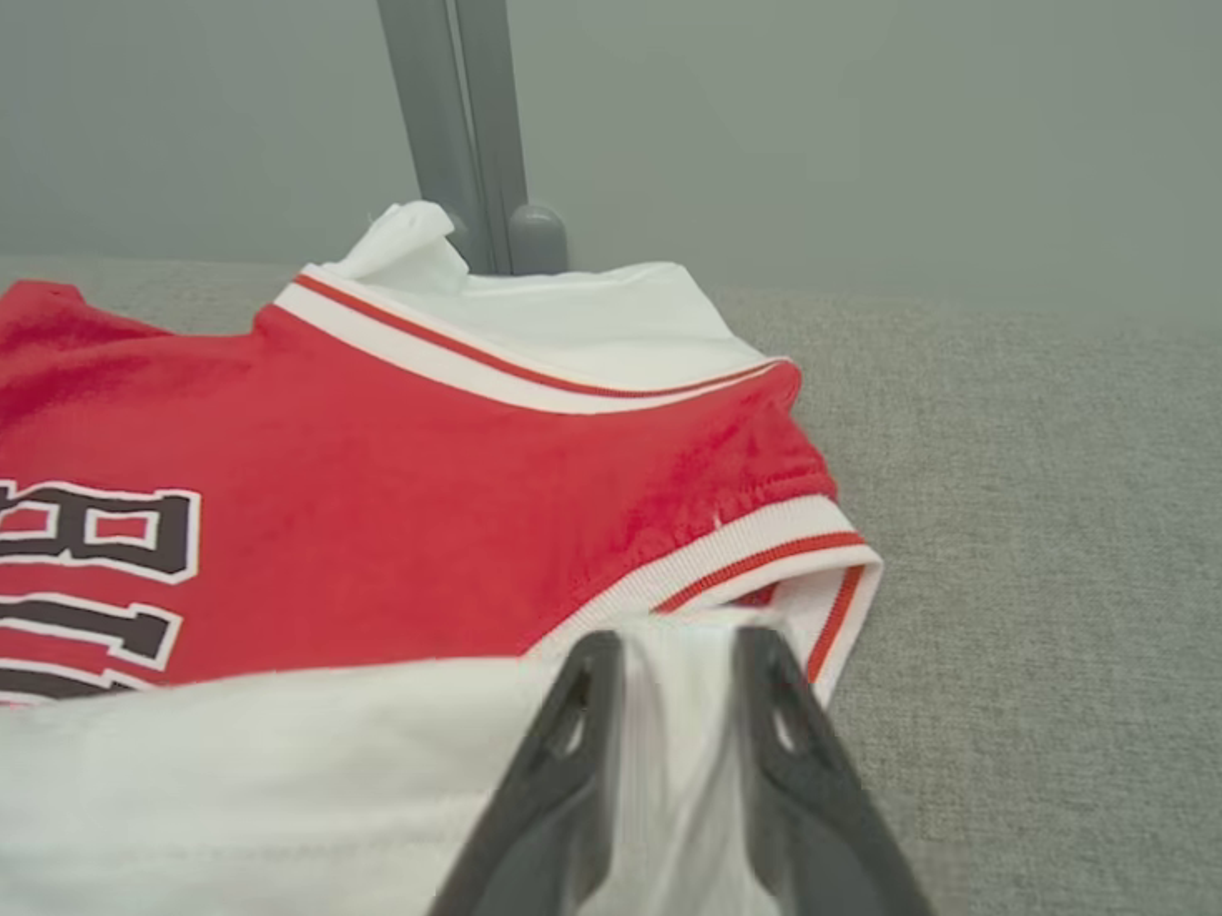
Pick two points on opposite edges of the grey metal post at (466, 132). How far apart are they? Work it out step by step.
Actual size ≈ 6.8 cm
Edge pixels: (409, 147), (519, 119)
Size in pixels = √((519 - 409)² + (147 - 119)²) = 114 px
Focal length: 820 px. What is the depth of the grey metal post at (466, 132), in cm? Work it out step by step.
Distance = focal length · actual size / size in pixels = 820 · 6.8 / 114 = 48.9 cm
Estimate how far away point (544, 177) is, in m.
0.50
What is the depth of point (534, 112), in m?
0.47
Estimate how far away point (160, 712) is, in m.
0.13
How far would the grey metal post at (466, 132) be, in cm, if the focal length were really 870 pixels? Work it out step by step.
Distance = focal length · actual size / size in pixels = 870 · 6.8 / 114 = 51.9 cm
